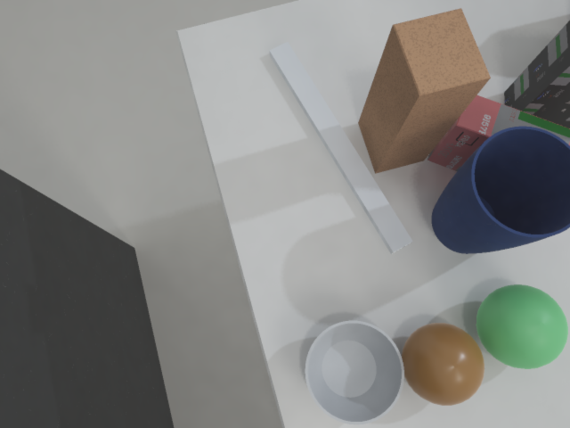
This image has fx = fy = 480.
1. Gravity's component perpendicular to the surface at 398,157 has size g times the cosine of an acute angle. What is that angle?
~90°
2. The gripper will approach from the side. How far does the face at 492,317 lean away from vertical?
~26°
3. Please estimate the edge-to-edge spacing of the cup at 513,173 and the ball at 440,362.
~6.3 cm
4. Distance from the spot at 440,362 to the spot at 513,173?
~16.6 cm
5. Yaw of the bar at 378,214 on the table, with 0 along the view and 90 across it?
~30°
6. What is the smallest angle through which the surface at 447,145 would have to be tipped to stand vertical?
~0°
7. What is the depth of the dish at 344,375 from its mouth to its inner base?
~3.3 cm
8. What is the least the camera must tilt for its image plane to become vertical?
~76°
